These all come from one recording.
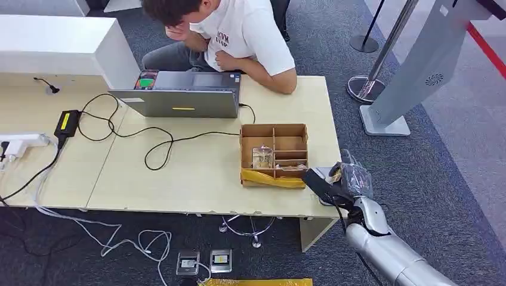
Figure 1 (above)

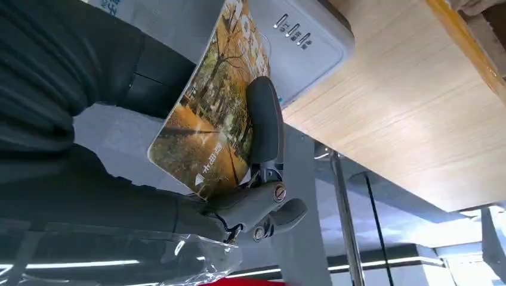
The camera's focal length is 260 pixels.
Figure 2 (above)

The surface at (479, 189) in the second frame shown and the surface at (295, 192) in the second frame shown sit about 36.7 inches from each other.
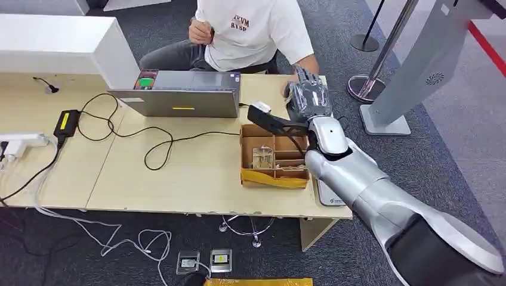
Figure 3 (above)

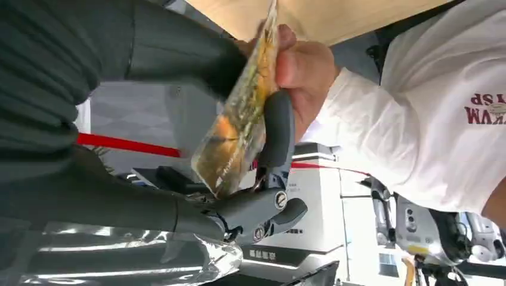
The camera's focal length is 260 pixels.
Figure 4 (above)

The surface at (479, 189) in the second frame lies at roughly 15.1 inches from the camera.
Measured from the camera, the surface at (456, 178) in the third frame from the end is 13.7 inches away.
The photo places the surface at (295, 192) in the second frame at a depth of 50.8 inches.
